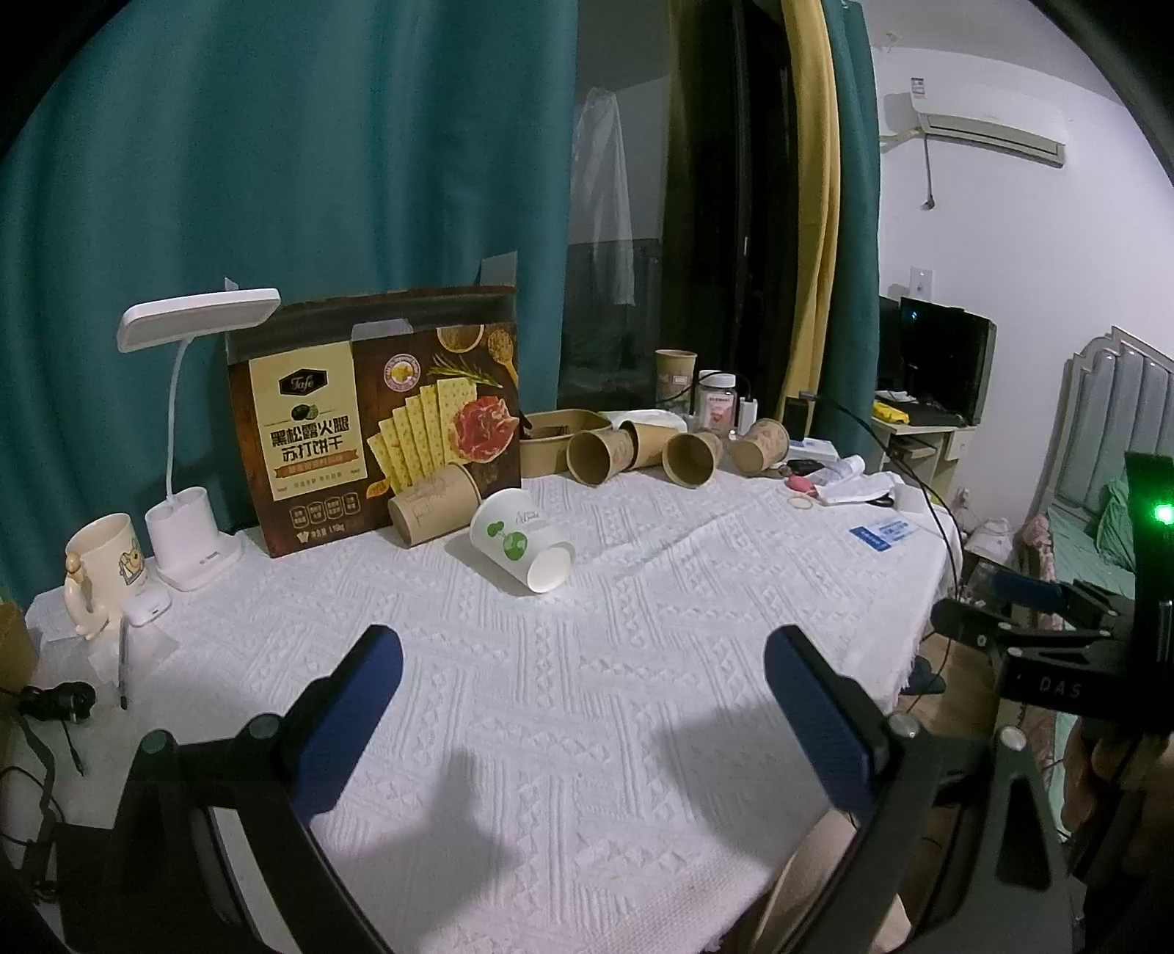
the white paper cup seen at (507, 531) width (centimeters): 6
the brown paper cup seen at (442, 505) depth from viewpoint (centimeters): 45
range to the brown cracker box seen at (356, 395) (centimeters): 41
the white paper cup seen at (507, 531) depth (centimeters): 39
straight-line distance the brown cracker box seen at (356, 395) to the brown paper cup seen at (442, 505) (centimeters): 15
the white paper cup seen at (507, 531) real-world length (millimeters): 101
